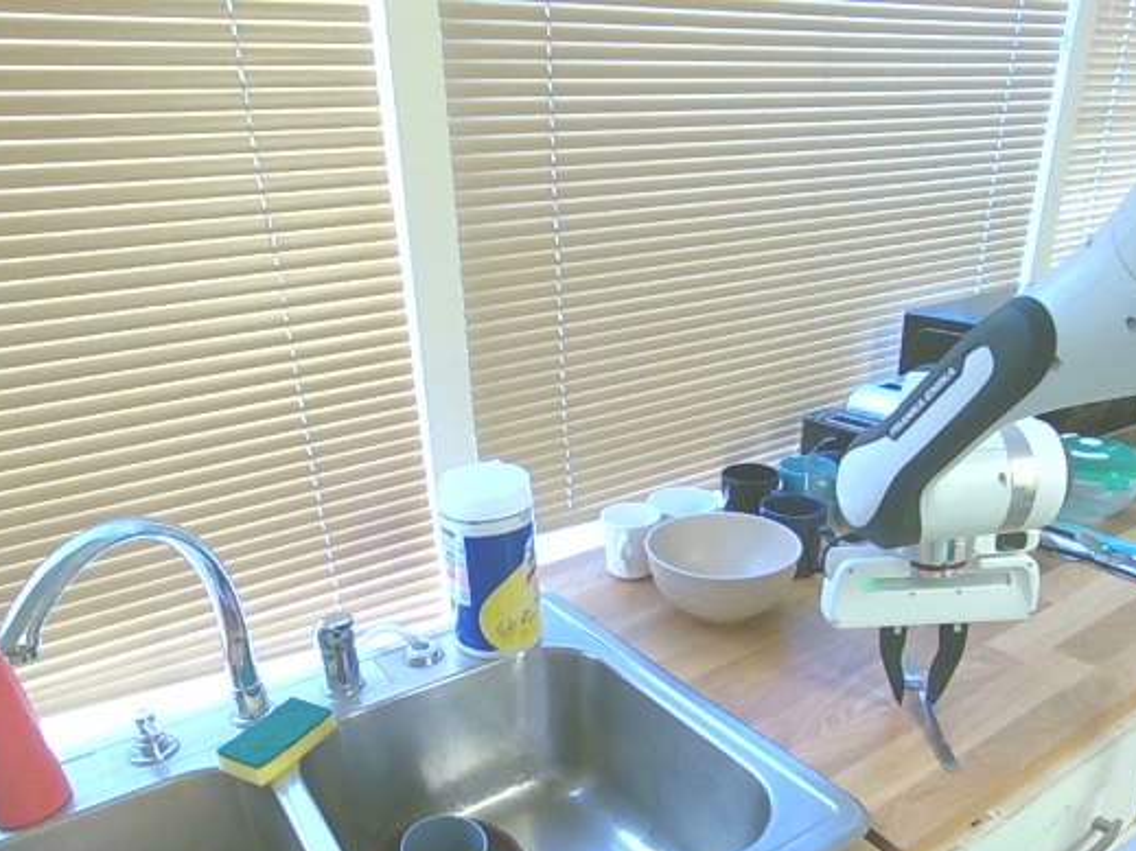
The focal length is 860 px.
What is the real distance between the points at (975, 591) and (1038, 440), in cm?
20.3
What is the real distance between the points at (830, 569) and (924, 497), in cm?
19.5
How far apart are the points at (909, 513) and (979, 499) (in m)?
0.057
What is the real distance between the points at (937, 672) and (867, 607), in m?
0.119
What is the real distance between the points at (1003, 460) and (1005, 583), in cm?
20.7
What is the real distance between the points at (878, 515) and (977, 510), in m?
0.076
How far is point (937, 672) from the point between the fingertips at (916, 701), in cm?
3.8
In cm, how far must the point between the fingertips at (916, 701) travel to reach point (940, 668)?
4.5
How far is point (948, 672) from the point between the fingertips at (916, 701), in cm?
4.8
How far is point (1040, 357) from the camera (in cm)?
51.6
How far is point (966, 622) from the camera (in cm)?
84.2
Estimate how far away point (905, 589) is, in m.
0.825
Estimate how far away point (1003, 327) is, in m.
0.533
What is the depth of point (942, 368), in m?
0.586
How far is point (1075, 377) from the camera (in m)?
0.513
